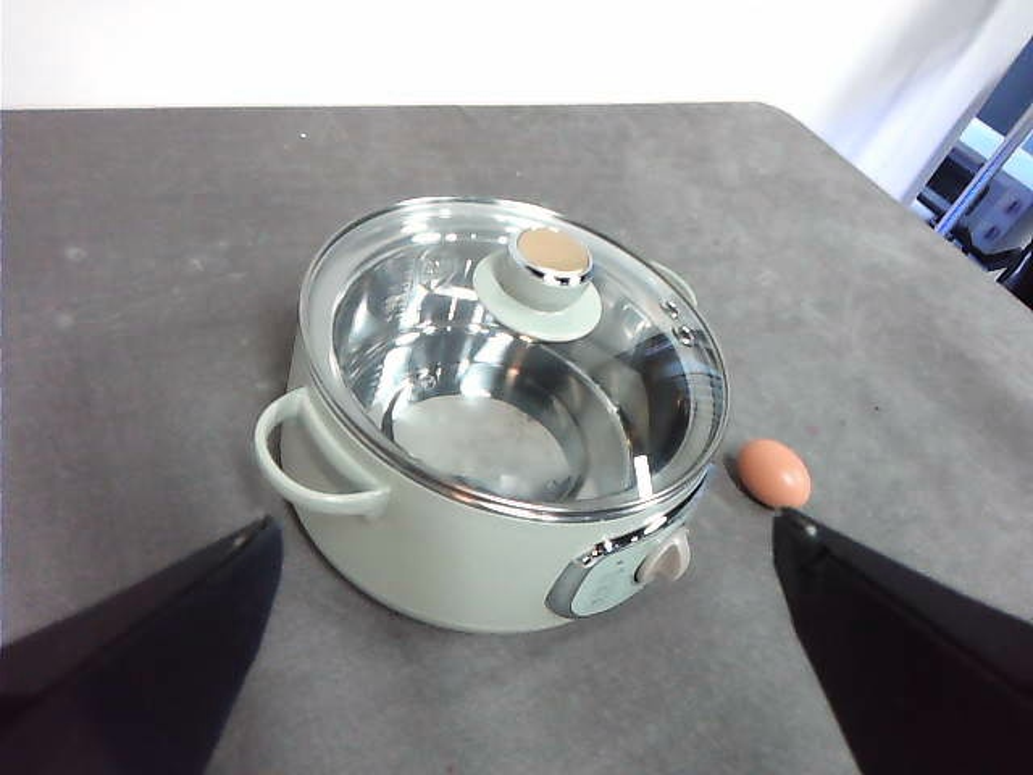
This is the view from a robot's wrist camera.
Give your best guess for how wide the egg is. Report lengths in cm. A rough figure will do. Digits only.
5
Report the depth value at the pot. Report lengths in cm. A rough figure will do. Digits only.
51
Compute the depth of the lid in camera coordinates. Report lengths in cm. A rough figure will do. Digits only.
52
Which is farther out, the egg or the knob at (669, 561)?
egg
